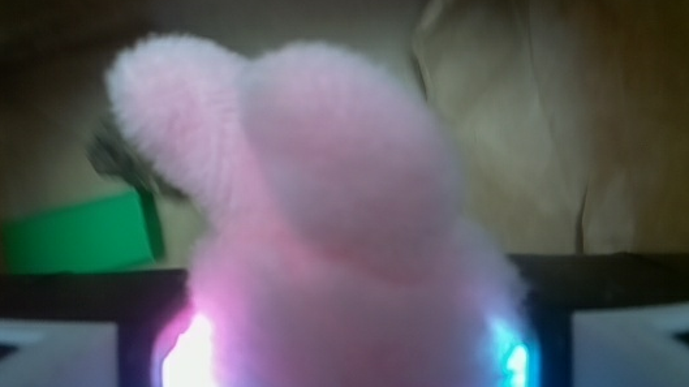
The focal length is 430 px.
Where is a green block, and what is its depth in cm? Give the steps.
Position in the image: (110, 233)
Edge pixels: (5, 258), (159, 222)
Apparent size = √((159 − 5)² + (258 − 222)²) = 158 px
Physical size ≈ 7.3 cm
Distance = focal length × physical size / apparent size = 430 × 7.3 / 158 = 19.9 cm
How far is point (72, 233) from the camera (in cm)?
18.8
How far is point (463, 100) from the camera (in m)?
0.195
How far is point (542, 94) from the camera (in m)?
0.192
